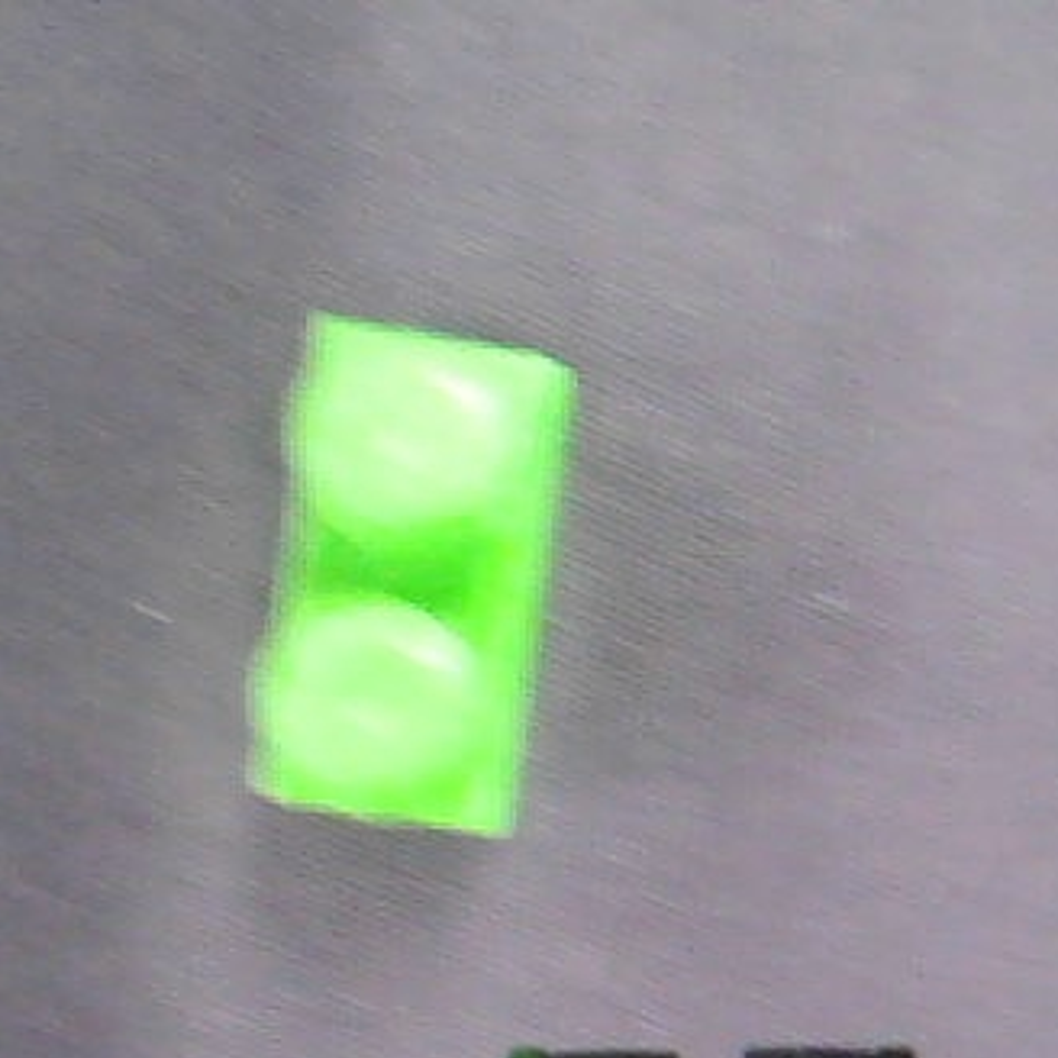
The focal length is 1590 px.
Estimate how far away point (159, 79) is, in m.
0.233
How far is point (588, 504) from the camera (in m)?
0.245
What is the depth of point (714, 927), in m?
0.250
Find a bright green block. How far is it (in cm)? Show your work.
Pixel: (414, 575)
Edge pixels: (374, 820), (443, 334)
Apparent size = √((443 - 374)² + (820 - 334)²) = 491 px
Real size ≈ 6.4 cm
Distance from the camera = focal length × real size / apparent size = 1590 × 6.4 / 491 = 20.7 cm
